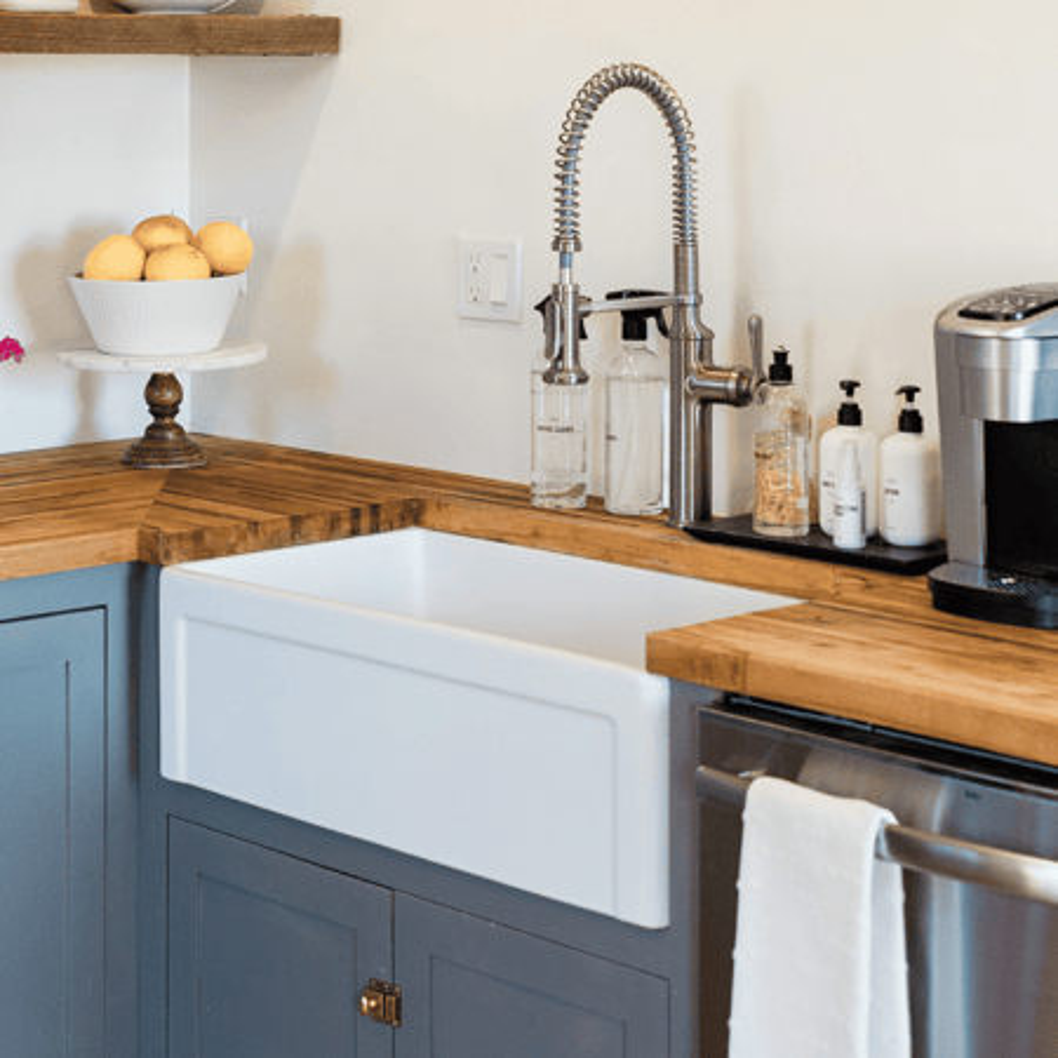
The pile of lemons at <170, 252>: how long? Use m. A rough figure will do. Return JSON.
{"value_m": 0.2}
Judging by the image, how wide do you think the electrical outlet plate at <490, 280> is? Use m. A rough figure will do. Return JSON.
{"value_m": 0.1}
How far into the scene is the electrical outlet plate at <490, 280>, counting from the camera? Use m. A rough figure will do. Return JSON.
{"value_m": 3.5}
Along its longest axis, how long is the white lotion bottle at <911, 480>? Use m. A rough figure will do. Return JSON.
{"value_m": 0.2}
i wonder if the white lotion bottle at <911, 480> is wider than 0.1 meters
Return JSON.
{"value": false}
